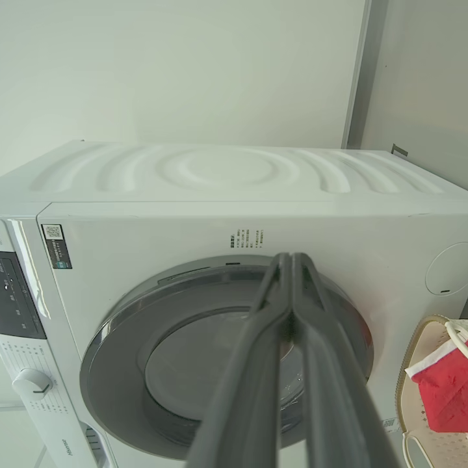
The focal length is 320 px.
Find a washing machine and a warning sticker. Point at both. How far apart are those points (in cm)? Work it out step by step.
Washing machine: at (116, 242), depth ≈ 41.0 cm
Warning sticker: at (53, 231), depth ≈ 39.2 cm
Difference in the image plane ≈ 7.2 cm
Depth difference = 41.0 - 39.2 = 1.8 cm
Total distance = sqrt(difference in the image plane^2 + depth difference^2) = sqrt(7.2^2 + 1.8^2) = 7.4 cm
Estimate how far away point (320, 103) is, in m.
0.935
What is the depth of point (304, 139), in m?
0.981
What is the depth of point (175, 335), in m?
0.501
